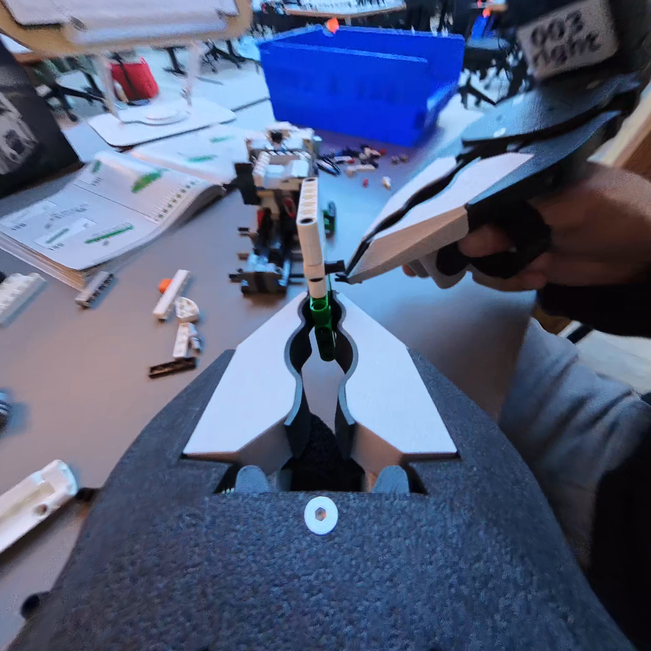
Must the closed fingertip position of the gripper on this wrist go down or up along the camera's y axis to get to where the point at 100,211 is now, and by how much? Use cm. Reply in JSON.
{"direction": "up", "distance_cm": 11.8}

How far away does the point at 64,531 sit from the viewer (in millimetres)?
141

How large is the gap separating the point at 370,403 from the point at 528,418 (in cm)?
30.5

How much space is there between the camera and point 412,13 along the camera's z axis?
3089mm

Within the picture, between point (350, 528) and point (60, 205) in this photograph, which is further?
point (60, 205)

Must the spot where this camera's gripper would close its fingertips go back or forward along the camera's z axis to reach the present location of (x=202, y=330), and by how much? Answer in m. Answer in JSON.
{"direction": "forward", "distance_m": 0.066}

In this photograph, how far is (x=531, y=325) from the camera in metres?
0.38

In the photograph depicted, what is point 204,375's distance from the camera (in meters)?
0.09

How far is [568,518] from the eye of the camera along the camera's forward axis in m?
0.22

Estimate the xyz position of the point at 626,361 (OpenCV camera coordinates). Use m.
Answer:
(1.124, 0.135, 1.020)

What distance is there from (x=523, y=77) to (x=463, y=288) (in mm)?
2953

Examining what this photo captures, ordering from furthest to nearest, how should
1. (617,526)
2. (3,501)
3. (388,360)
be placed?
(617,526)
(3,501)
(388,360)

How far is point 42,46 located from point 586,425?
731 millimetres

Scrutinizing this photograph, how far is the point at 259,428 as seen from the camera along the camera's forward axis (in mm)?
69

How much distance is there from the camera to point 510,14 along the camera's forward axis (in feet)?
0.46

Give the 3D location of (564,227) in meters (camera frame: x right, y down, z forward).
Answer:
(0.134, -0.055, 0.153)

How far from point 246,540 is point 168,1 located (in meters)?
0.62

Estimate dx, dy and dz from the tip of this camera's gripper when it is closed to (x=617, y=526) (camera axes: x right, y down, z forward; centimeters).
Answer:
(20.8, 15.7, 4.2)

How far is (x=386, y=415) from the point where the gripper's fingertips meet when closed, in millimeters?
90

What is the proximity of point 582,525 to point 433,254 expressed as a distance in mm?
243

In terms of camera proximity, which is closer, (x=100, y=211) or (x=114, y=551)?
(x=114, y=551)

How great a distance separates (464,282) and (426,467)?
0.749ft

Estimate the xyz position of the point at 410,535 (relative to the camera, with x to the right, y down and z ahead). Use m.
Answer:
(0.015, 0.036, 0.047)

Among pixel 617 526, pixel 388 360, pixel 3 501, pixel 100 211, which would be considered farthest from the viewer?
pixel 100 211

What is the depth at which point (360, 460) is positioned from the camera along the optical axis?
76mm

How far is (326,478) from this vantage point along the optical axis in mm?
154

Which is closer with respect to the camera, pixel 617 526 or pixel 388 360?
pixel 388 360
